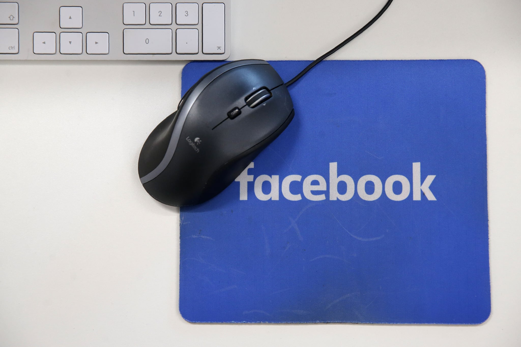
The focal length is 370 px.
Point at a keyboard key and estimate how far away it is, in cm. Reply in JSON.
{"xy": [213, 28], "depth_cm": 26.8}
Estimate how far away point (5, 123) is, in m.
0.281
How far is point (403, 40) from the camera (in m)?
0.277
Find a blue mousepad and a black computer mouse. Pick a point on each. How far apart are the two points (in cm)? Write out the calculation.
Blue mousepad: pixel (352, 203), depth ≈ 27.2 cm
Black computer mouse: pixel (214, 133), depth ≈ 23.9 cm
Offset across the image ≈ 10.8 cm
Depth offset = 27.2 − 23.9 = 3.3 cm
Straight-line distance = √(offset across the image² + depth offset²) = √(10.8² + 3.3²) = 11.3 cm
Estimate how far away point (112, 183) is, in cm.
27.7
